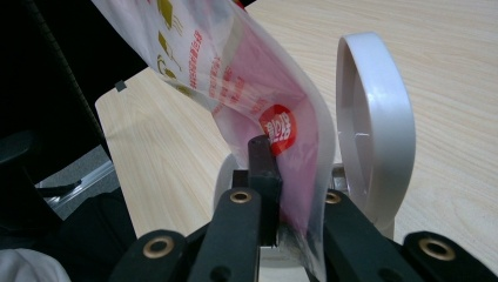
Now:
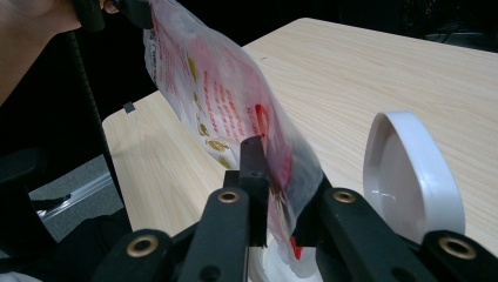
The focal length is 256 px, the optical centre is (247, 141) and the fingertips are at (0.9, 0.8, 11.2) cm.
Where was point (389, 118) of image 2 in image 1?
[347, 41]
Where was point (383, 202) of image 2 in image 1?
[357, 143]
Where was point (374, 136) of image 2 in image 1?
[341, 72]
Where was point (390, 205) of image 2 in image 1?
[363, 145]
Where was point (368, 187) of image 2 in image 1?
[343, 131]
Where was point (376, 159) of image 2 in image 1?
[348, 100]
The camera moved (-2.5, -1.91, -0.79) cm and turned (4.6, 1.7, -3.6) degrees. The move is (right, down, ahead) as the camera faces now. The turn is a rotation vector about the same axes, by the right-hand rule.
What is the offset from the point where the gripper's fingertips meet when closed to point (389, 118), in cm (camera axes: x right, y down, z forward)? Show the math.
Same point in image 1: (347, 41)
Lens distortion: small
With the camera's turn undone = (347, 41) rotated by (-4.6, -1.7, 3.6) degrees = (341, 71)
Disparity in x = 341 - 389 = -48 px
Pixels from centre = 341 - 247 = 94 px
Depth = (focal length * move right - pixels from centre * move ahead) / disparity = (256 * (-2.5) - 94 * (-0.79)) / (-48) = (-640 - (-74.26)) / (-48) = -565.74 / (-48) = 11.8 cm
Right of the camera = (x - centre x) * depth / focal length = (389 - 247) * 11.8 / 256 = 6.5 cm
Down from the camera = (y - centre y) * depth / focal length = (118 - 141) * 11.8 / 256 = -1.1 cm
Offset = (right, down, depth) - fingertips = (6.5, -1.1, 11.8) - (0.9, 0.8, 11.2) = (5.6, -1.9, 0.6) cm
If I closed now, would that point be between the fingertips? no
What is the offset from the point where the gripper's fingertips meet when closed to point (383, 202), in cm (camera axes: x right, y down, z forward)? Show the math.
Same point in image 1: (357, 143)
Lens distortion: small
With the camera's turn undone = (357, 143) rotated by (-4.6, -1.7, 3.6) degrees = (348, 170)
Disparity in x = 348 - 383 = -35 px
Pixels from centre = 348 - 247 = 101 px
Depth = (focal length * move right - pixels from centre * move ahead) / disparity = (256 * (-2.5) - 101 * (-0.79)) / (-35) = (-640 - (-79.79)) / (-35) = -560.21 / (-35) = 16.0 cm
Right of the camera = (x - centre x) * depth / focal length = (383 - 247) * 16.0 / 256 = 8.5 cm
Down from the camera = (y - centre y) * depth / focal length = (202 - 141) * 16.0 / 256 = 3.8 cm
Offset = (right, down, depth) - fingertips = (8.5, 3.8, 16.0) - (0.9, 0.8, 11.2) = (7.6, 3.0, 4.8) cm
If I closed now, would that point be between the fingertips? no
